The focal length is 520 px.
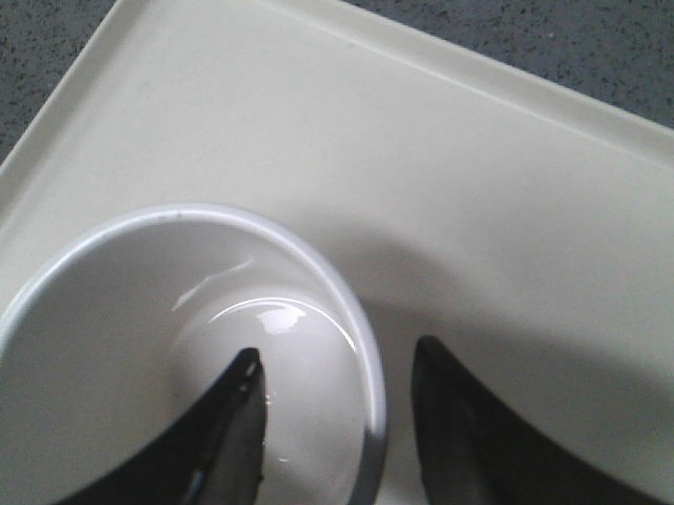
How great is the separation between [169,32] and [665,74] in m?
0.214

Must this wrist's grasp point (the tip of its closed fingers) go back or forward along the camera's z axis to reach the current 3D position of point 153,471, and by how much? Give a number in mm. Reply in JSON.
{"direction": "back", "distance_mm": 48}

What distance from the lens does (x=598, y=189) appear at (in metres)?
0.197

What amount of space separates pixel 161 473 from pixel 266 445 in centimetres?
13.1

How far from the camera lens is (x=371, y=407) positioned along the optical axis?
0.339 ft

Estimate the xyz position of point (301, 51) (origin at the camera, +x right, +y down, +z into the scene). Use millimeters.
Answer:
(-14, -84, 231)

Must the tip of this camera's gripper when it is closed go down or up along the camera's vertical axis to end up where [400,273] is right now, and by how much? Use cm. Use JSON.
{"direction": "up", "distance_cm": 1.9}

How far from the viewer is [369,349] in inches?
4.20

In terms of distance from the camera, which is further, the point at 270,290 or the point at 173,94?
the point at 173,94

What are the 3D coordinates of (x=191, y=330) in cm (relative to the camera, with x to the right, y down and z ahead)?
(-5.5, 3.5, 20.2)

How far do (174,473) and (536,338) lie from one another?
152 millimetres

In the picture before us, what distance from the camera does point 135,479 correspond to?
6.7 cm

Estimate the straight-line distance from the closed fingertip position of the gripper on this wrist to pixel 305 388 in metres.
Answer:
0.082

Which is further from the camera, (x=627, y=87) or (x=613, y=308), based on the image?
(x=627, y=87)

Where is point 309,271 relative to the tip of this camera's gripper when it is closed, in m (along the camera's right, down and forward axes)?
(-0.009, -0.025, 0.005)

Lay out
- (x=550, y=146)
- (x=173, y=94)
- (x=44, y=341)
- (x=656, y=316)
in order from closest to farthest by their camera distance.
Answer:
(x=44, y=341) < (x=656, y=316) < (x=550, y=146) < (x=173, y=94)

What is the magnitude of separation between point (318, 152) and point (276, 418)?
0.107 meters

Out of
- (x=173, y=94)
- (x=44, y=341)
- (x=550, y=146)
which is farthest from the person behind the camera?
(x=173, y=94)

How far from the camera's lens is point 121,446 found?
0.166 m

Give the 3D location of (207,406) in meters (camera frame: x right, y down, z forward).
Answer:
(-0.021, 0.028, 0.087)

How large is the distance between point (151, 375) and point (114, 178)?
0.092 meters

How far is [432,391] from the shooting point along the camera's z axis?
0.096 m

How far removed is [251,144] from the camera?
0.732ft

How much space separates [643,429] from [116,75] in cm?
25.6

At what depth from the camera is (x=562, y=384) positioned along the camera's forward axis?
182 millimetres

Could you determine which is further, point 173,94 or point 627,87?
point 173,94

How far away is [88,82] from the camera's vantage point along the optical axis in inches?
9.34
